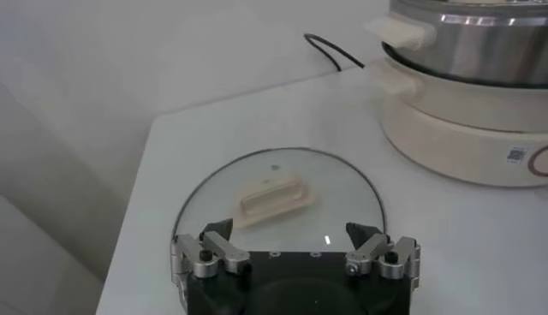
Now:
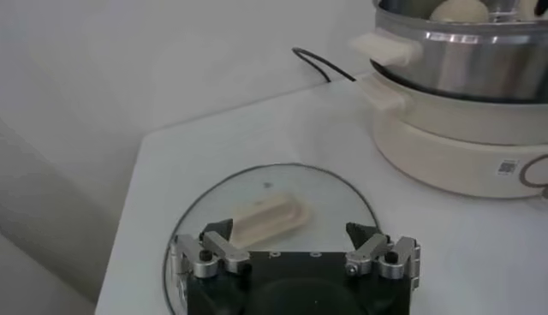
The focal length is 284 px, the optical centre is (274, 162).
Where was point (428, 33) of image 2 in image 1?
[443, 16]
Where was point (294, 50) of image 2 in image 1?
[305, 36]
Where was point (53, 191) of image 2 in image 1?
[65, 169]
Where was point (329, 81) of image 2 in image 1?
[340, 70]
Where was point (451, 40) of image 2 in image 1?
[466, 23]
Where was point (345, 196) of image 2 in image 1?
[352, 180]
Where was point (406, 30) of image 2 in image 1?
[421, 13]
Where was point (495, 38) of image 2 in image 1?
[512, 20]
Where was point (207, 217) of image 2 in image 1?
[214, 197]
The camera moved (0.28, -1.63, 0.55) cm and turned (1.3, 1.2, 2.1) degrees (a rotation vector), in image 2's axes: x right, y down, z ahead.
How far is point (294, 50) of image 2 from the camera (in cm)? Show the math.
In image 1: (305, 36)
Lens distortion: small
Corrected for the turn = (305, 36) rotated by (-1.3, -1.2, -2.1) degrees = (294, 43)
Disparity in y = 43 − 50 = -7 px, too small to triangulate
Estimated depth ≈ 56.6 cm
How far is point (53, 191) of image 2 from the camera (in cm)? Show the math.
In image 1: (65, 169)
Lens distortion: small
Corrected for the turn = (65, 169) rotated by (-1.3, -1.2, -2.1) degrees = (56, 184)
Disparity in y = 184 − 191 = -7 px, too small to triangulate
Estimated depth ≈ 65.9 cm
